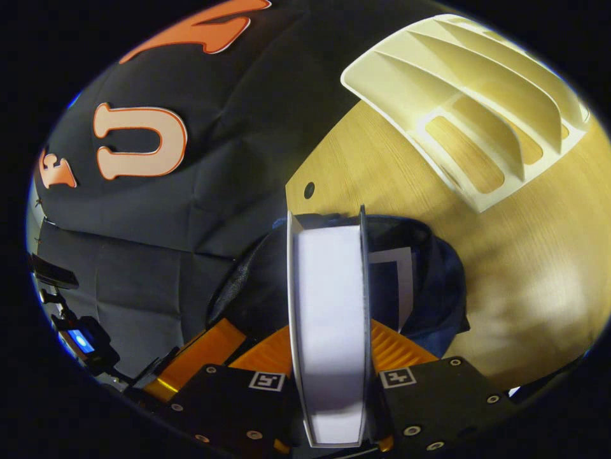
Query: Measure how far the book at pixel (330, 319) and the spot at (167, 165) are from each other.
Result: 59.9 cm
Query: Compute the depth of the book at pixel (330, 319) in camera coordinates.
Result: 9.8 cm
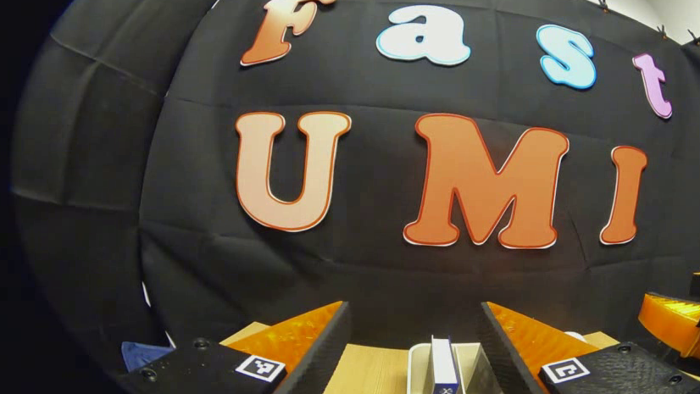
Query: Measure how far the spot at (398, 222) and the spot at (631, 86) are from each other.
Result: 86.6 cm
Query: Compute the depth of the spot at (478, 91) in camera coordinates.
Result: 53.8 cm
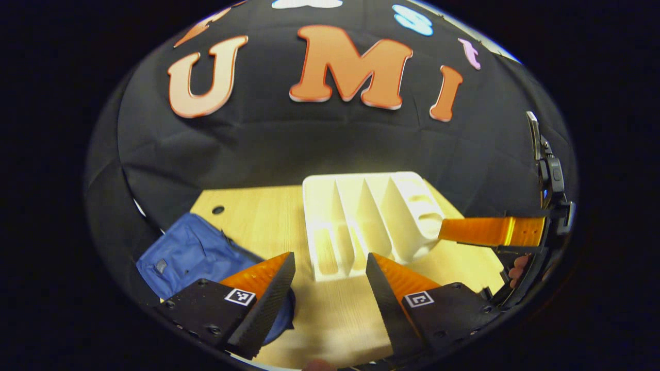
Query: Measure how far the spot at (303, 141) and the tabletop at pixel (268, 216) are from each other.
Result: 31.3 cm
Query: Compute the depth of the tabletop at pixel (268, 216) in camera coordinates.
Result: 54.0 cm
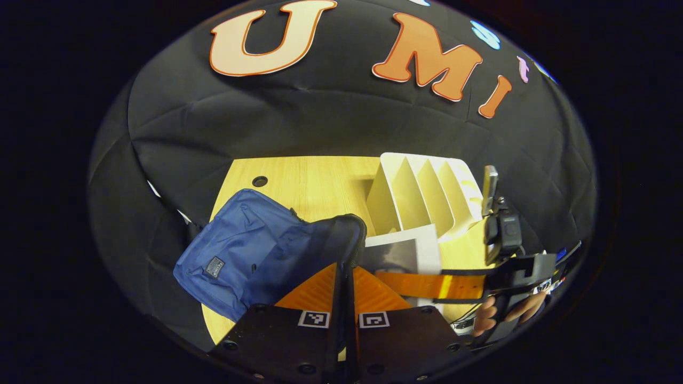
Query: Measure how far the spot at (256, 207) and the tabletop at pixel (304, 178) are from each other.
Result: 25.9 cm
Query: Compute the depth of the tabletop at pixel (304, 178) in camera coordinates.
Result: 57.9 cm
